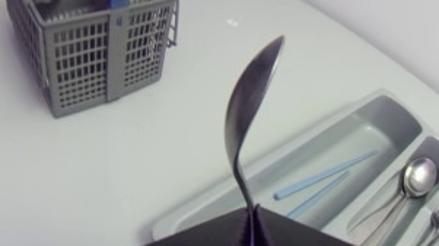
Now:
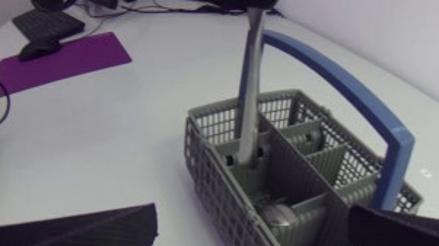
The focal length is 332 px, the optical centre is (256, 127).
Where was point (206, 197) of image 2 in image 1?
[16, 26]
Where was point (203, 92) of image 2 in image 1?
out of view
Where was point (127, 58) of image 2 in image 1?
out of view
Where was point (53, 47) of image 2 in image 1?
out of view
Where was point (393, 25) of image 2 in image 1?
out of view
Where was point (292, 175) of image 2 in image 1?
out of view
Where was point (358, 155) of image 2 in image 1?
out of view
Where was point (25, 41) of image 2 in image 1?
out of view
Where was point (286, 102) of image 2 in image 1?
out of view
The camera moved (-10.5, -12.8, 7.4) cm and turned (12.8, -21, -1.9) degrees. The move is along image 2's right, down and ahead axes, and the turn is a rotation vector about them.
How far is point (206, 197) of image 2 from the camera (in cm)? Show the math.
Same point in image 1: (16, 26)
Lens distortion: too large to triangulate
Estimated depth ≈ 35.9 cm
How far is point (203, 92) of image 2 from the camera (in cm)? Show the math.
Same point in image 1: out of view, so can't triangulate
Estimated depth ≈ 63.4 cm
